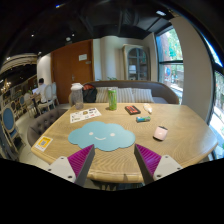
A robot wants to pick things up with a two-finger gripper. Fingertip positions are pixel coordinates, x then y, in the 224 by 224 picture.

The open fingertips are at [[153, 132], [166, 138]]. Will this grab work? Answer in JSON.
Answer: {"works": true}

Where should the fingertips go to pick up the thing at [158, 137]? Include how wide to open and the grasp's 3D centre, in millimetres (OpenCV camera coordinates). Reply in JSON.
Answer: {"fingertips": [[153, 131], [168, 137]], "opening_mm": 81, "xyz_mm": [229, 106, 357]}

